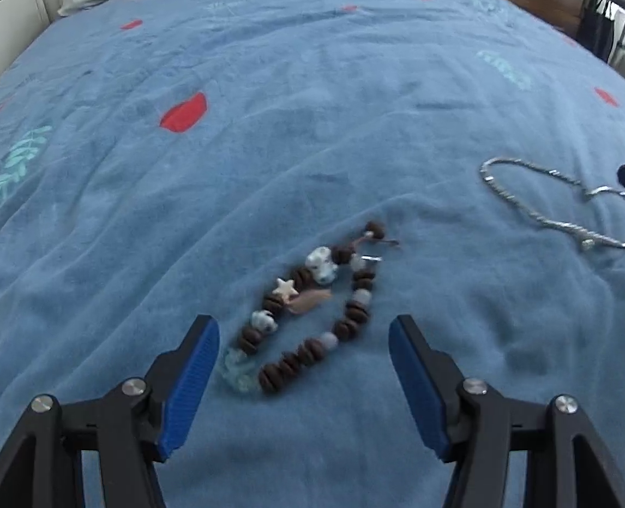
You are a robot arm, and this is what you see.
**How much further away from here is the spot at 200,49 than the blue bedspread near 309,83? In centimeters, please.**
The depth offset of the spot at 200,49 relative to the blue bedspread near 309,83 is 5.2 centimeters.

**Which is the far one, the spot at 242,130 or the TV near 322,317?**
I don't see any TV in this image.

